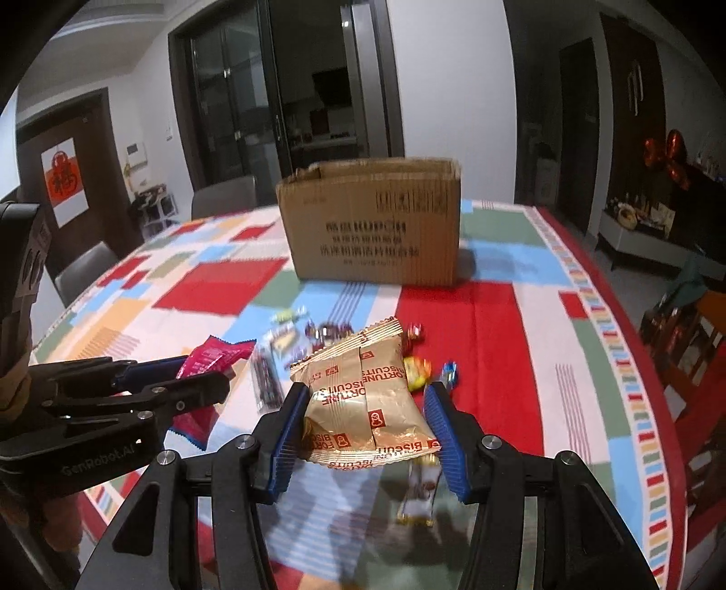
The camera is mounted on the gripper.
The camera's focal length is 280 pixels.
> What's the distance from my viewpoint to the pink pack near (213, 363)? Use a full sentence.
Seen from the camera, the pink pack near (213, 363) lies at a depth of 14.8 centimeters.
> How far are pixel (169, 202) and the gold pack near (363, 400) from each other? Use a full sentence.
Measured in 3D, the distance from pixel (169, 202) to the gold pack near (363, 400) is 248.9 centimeters.
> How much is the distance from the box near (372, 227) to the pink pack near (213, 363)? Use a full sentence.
The straight-line distance between the box near (372, 227) and the pink pack near (213, 363) is 24.8 centimeters.
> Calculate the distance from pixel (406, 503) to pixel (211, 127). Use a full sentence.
The straight-line distance between pixel (406, 503) and pixel (211, 127) is 228.0 centimeters.
